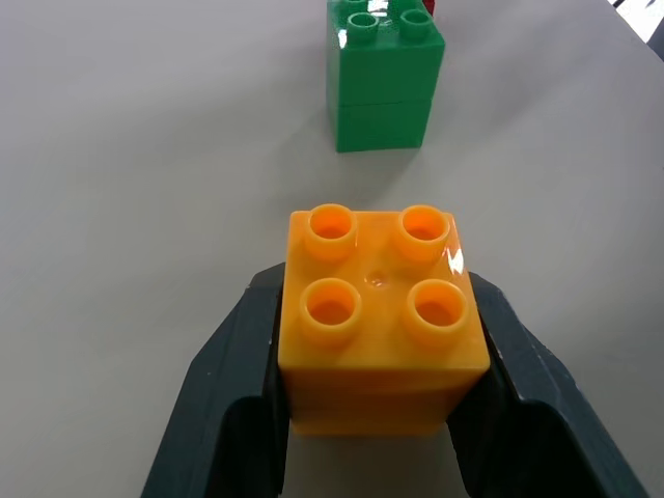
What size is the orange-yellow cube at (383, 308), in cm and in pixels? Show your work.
Physical size ≈ 4.3 cm
Edges: (383, 212), (383, 434)
Apparent size = 434 − 212 = 222 px
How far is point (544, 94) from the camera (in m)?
0.17
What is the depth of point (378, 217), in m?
0.08
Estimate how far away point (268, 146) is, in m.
0.15
